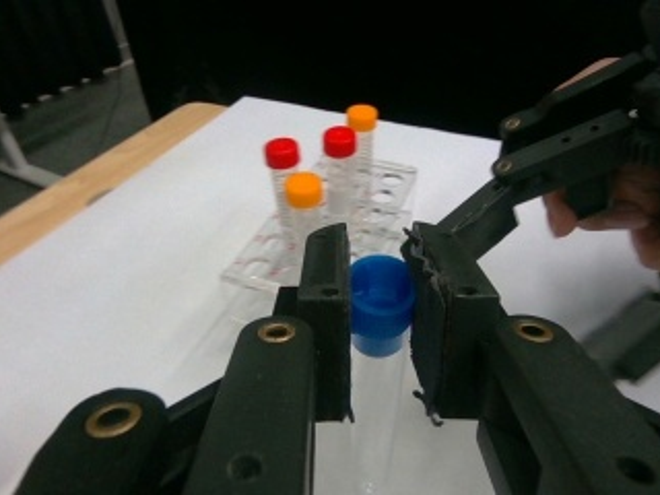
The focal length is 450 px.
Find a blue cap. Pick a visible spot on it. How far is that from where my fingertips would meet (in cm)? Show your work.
Where the fingertips would meet: at (374, 277), depth ≈ 11.4 cm
Blue cap: at (382, 291), depth ≈ 9.8 cm
Ahead = object depth - fingertip depth = 9.8 - 11.4 = -1.6 cm
Right of the fingertips ≈ 0.1 cm
Down from the fingertips ≈ 0.2 cm
Distance = √(ahead² + right² + down²) = √((-1.6)² + 0.1² + 0.2²) = 1.6 cm
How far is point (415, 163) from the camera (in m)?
0.487
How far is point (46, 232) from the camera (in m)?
0.437
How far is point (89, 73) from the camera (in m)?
2.238
